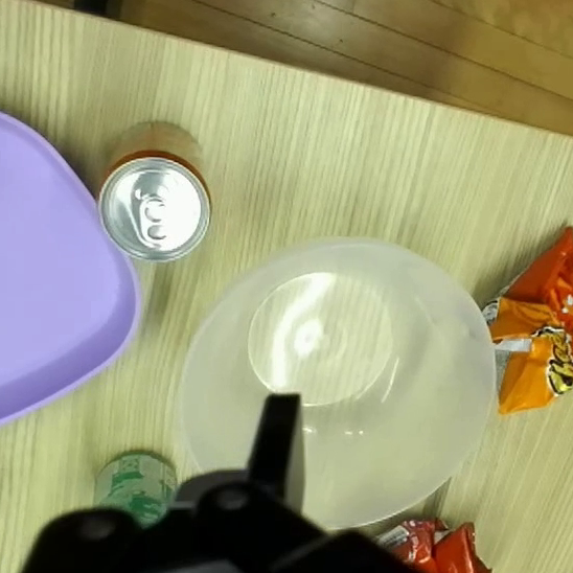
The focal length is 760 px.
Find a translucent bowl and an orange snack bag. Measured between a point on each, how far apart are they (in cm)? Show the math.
Translucent bowl: pixel (346, 325), depth ~ 55.0 cm
Orange snack bag: pixel (537, 315), depth ~ 52.0 cm
Difference in the image plane ~ 13.1 cm
Depth difference = 55.0 - 52.0 = 3.0 cm
Distance = sqrt(difference in the image plane**2 + depth difference**2) = sqrt(13.1**2 + 3.0**2) = 13.4 cm
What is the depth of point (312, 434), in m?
0.57
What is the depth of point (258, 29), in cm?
113.4
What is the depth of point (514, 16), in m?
1.21
